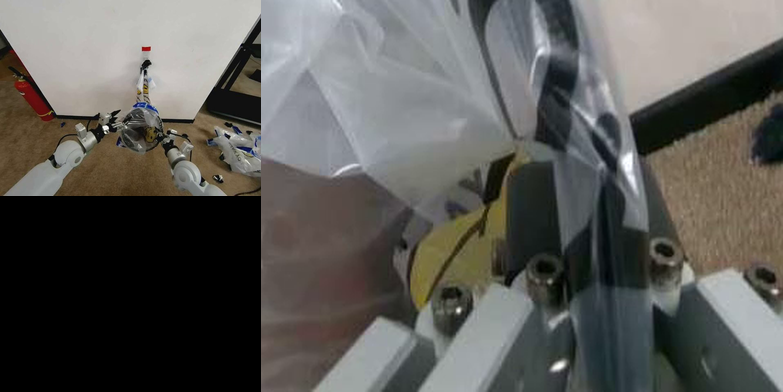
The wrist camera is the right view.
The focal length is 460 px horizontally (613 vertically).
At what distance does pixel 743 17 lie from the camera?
16.76 inches

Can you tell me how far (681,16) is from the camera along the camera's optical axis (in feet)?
1.40

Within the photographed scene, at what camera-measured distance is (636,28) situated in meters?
0.44

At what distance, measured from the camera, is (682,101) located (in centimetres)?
48.6

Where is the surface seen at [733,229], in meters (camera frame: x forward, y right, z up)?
(0.444, 0.203, -0.024)

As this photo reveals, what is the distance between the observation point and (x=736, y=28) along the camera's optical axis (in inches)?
17.06

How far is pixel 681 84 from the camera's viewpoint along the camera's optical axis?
47.7 cm

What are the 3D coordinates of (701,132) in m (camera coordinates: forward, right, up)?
(0.501, 0.196, 0.053)

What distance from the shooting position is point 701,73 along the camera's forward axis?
18.37 inches

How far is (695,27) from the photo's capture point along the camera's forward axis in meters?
0.44

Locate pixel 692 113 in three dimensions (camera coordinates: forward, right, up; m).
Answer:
(0.491, 0.184, 0.067)

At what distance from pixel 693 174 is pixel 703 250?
2.64 inches

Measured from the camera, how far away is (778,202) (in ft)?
1.41
